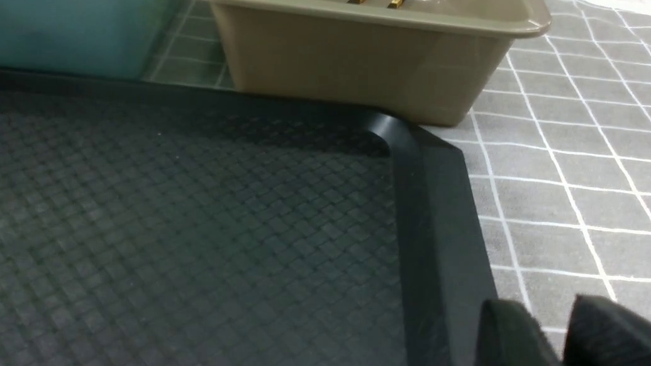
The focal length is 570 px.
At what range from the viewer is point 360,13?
0.325 metres

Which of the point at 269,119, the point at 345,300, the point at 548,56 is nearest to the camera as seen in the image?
the point at 345,300

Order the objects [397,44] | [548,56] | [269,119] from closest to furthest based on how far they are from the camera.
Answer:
[397,44] < [269,119] < [548,56]

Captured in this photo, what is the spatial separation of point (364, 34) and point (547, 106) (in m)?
0.183

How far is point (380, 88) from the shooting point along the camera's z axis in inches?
14.62

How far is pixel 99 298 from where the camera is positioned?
0.881 feet

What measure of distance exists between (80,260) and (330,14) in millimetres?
187

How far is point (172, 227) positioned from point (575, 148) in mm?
278

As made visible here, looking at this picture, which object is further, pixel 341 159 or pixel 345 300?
pixel 341 159

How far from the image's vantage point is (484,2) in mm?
468

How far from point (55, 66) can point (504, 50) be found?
0.973 ft

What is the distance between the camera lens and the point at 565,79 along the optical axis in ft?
1.561

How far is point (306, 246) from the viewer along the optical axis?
0.998 ft

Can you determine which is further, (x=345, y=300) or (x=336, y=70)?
(x=336, y=70)

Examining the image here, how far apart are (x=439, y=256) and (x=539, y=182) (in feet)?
0.405

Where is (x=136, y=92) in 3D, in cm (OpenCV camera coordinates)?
(-12.8, -6.2, 39.2)

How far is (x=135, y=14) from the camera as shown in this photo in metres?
0.368

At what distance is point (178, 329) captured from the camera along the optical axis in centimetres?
25.9

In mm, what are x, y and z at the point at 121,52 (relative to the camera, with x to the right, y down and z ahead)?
(-137, -88, 390)

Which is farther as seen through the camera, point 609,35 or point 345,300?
point 609,35

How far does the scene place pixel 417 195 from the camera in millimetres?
325

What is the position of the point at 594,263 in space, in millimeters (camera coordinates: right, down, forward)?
(149, 45, 313)

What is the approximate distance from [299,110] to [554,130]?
18.7cm
